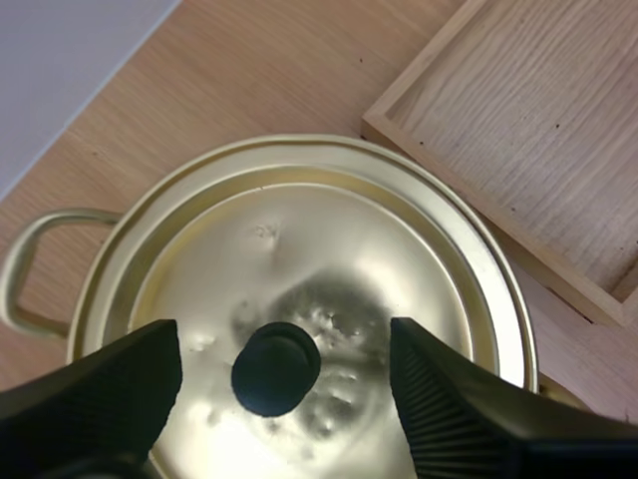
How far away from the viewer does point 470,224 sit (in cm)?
14.2

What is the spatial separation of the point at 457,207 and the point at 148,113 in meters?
0.199

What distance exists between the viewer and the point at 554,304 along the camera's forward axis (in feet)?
0.677

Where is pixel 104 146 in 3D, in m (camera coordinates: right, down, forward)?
(-0.139, -0.058, 0.242)

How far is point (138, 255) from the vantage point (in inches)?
6.09

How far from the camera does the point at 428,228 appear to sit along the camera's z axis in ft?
0.478

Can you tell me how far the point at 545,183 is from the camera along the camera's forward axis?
205 millimetres

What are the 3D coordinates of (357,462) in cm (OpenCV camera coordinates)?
(1.1, 7.9, 13.6)

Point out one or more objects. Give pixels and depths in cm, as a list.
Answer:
- tray (518, 120): 21.1 cm
- lid (329, 250): 14.9 cm

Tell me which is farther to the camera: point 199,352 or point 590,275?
point 590,275

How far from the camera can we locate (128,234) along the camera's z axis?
154 millimetres

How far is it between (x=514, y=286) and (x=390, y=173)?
2.40 inches

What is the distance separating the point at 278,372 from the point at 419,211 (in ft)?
0.251

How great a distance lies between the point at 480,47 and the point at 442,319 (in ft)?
0.537

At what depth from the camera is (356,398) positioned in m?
0.138

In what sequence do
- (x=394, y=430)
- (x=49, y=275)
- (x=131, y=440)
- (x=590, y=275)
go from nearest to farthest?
1. (x=131, y=440)
2. (x=394, y=430)
3. (x=590, y=275)
4. (x=49, y=275)

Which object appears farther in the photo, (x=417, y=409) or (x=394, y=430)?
(x=394, y=430)

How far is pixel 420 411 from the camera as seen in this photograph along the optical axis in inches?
3.68
